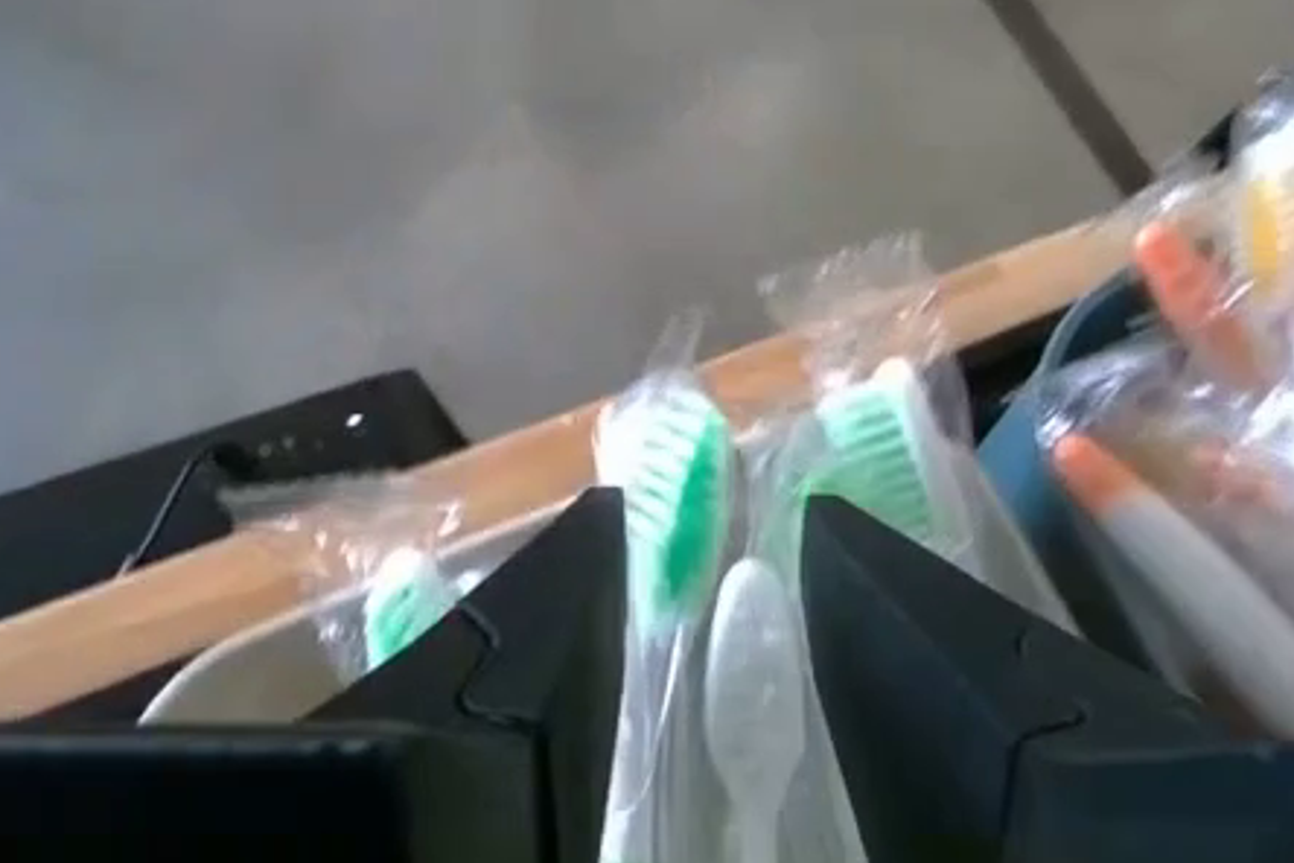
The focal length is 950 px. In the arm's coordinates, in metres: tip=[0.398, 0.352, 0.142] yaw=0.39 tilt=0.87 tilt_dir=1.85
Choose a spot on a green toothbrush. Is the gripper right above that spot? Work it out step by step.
Green toothbrush: pixel (671, 619)
Where the gripper would land: (678, 615)
Error right in the picture: about 0.000 m
Error up in the picture: about 0.000 m
Picture right, in the arm's axes = (cos(yaw), sin(yaw)) = (cos(0.39), sin(0.39)) = (0.925, 0.380)
Picture up, in the arm's axes = (-sin(yaw), cos(yaw)) = (-0.380, 0.925)
Move = error right * picture right + error up * picture up = 0.000 * (0.925, 0.380) + 0.000 * (-0.380, 0.925) = (0.000, 0.000) m
New position = tip + move = (0.398, 0.352) + (0.000, 0.000) = (0.398, 0.352) m
Distance to move = sqrt(0.000^2 + 0.000^2) = 0.000 m
Lined up (within 0.02 m)? 0.000 < 0.02, so yes
